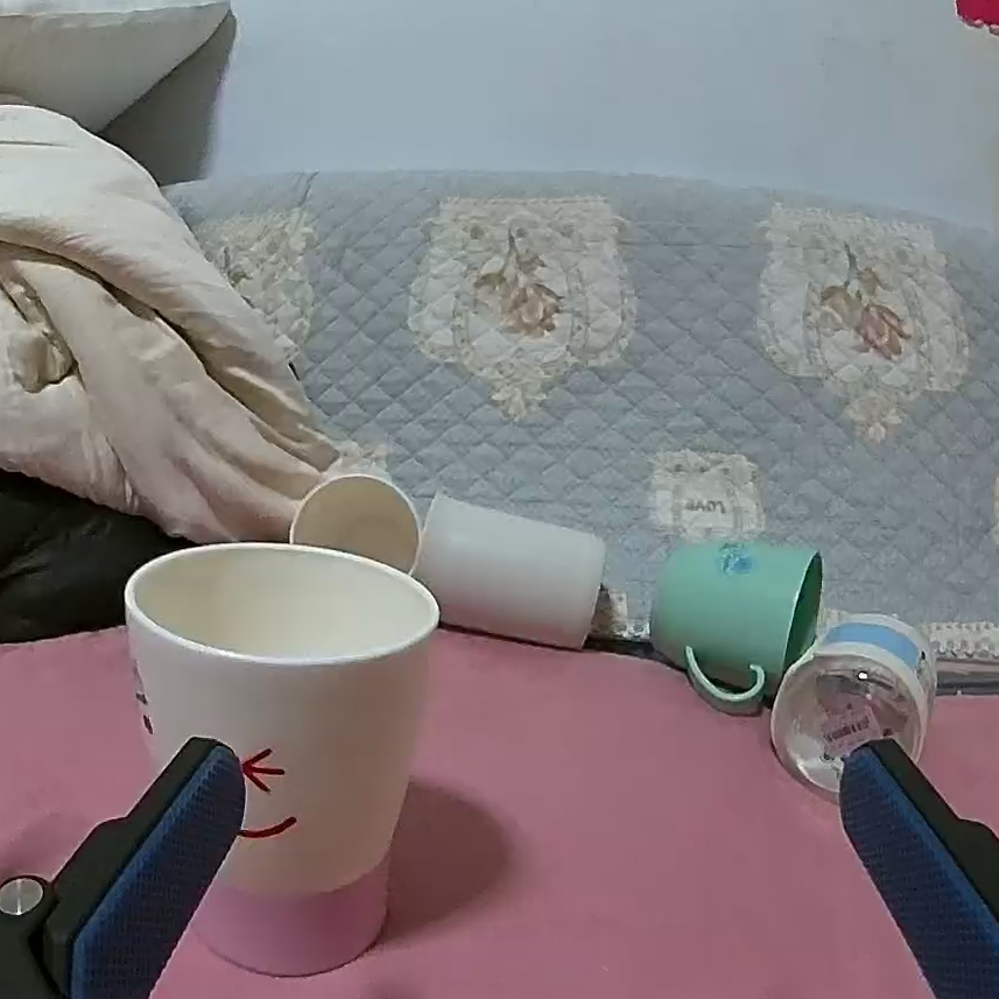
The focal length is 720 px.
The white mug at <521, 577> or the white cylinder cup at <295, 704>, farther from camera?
white mug
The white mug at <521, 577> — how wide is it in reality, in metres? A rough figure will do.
0.07
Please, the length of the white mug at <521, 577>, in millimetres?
107
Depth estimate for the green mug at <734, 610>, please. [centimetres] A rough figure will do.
39
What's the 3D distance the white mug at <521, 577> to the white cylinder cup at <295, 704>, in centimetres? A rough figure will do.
28
